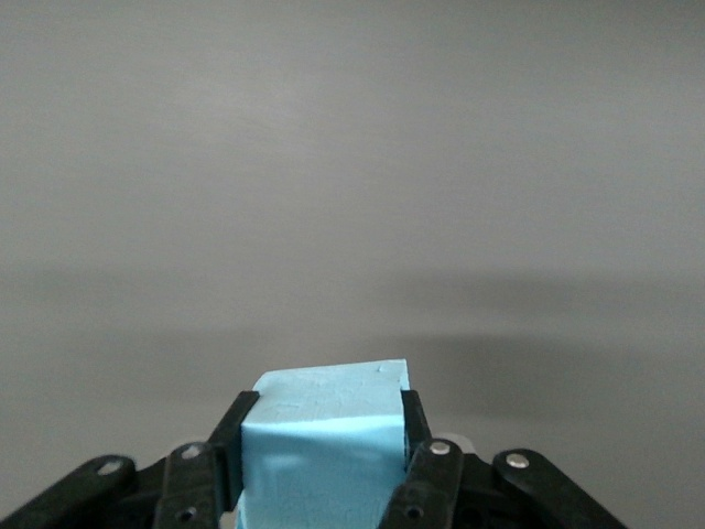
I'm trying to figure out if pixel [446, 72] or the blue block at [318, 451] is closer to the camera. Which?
the blue block at [318, 451]
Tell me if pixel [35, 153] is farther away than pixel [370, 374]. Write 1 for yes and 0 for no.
1
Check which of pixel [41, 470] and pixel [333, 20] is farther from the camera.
pixel [41, 470]
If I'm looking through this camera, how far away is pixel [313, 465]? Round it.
approx. 13 cm
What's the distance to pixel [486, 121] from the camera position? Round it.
approx. 33 cm
